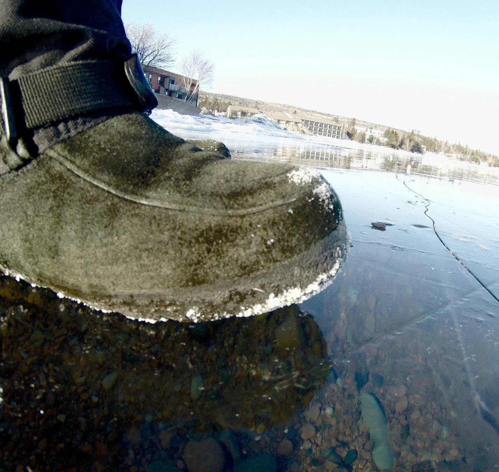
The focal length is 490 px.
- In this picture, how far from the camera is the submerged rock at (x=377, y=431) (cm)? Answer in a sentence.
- The z-distance from the camera to the submerged rock at (x=377, y=431) is 68.2 centimeters.
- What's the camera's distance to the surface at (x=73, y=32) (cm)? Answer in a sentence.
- The surface at (x=73, y=32) sits 69.4 centimeters from the camera.
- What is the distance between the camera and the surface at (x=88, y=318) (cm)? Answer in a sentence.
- The z-distance from the camera to the surface at (x=88, y=318) is 69.6 centimeters.
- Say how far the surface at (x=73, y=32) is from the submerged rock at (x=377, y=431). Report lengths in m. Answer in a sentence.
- Measured in 3D, the distance from the surface at (x=73, y=32) to the submerged rock at (x=377, y=431) is 0.707 meters.
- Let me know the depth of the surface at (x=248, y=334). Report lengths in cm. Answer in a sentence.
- Measured from the camera, the surface at (x=248, y=334) is 69.8 centimeters away.
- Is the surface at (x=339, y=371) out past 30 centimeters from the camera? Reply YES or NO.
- YES
